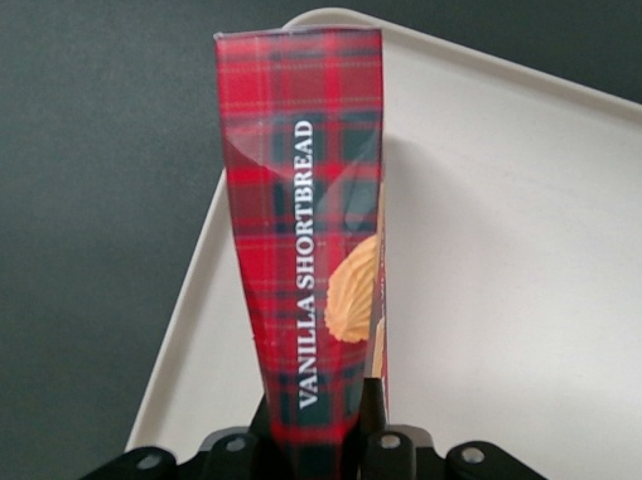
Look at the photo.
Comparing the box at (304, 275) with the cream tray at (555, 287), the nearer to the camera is the box.
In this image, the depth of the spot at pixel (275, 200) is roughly 4.8 in.
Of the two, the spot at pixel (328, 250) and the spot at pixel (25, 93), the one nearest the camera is the spot at pixel (328, 250).
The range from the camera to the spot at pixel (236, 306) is 9.7 in.
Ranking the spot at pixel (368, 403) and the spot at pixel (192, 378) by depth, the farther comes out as the spot at pixel (192, 378).
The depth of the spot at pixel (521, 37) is 9.6 in.
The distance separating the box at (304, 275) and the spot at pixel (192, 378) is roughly 5.8 in.
